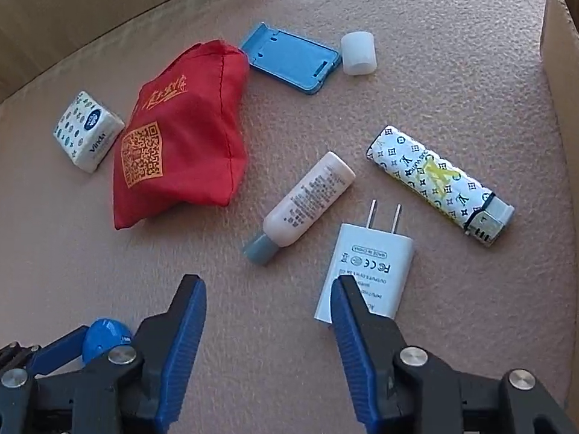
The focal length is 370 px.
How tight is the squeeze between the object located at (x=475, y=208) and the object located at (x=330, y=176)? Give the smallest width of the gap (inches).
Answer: 0.5 inches
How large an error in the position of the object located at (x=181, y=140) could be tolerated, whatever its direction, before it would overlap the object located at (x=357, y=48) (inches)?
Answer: 2.4 inches
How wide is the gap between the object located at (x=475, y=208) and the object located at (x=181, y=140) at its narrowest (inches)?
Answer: 2.9 inches
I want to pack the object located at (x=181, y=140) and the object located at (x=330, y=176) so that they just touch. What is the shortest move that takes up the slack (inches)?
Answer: 1.1 inches
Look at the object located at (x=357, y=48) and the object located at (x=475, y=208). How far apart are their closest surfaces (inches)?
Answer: 1.9 inches
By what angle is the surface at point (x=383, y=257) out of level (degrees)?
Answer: 2°
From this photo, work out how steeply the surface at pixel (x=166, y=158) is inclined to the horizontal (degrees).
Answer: 21°
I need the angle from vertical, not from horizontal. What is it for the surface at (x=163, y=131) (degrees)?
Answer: 64°
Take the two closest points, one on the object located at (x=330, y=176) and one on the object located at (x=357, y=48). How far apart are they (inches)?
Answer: 2.5 inches
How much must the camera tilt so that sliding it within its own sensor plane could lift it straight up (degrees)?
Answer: 61°
